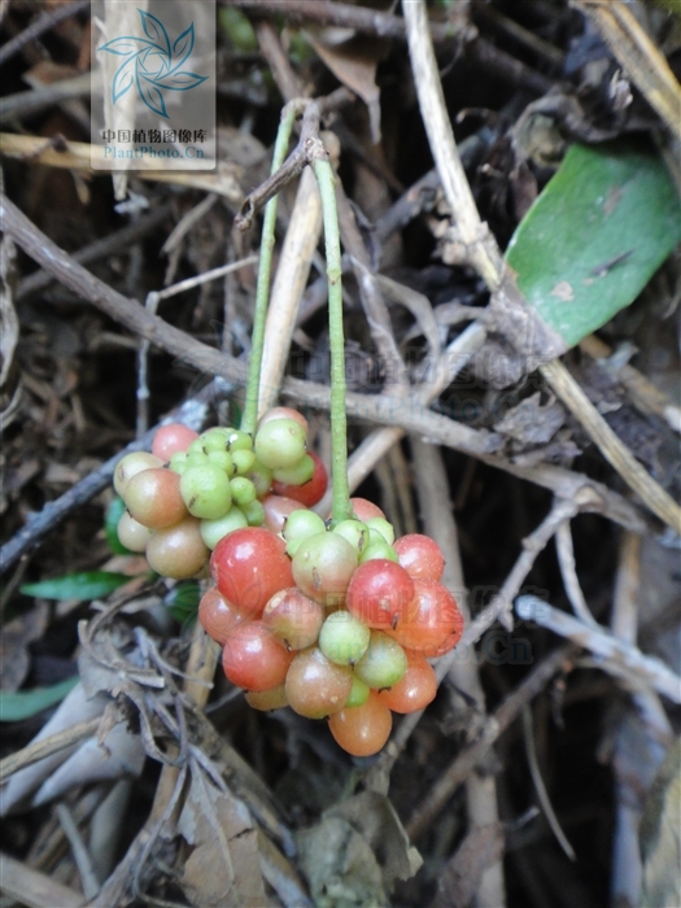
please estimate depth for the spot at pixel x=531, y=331 143 millimeters.
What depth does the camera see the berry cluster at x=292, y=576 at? 101 millimeters.
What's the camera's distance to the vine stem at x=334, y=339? 101 millimeters.
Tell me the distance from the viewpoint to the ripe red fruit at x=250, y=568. 98 millimeters.
